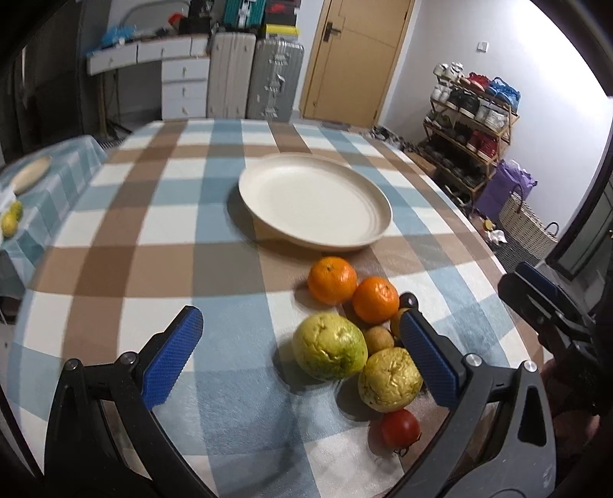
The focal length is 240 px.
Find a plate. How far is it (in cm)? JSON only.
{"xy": [313, 199], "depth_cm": 35.5}
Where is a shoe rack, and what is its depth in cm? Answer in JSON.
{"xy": [456, 116], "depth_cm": 147.4}
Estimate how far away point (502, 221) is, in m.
0.92
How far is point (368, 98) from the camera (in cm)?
247.5
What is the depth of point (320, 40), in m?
1.85
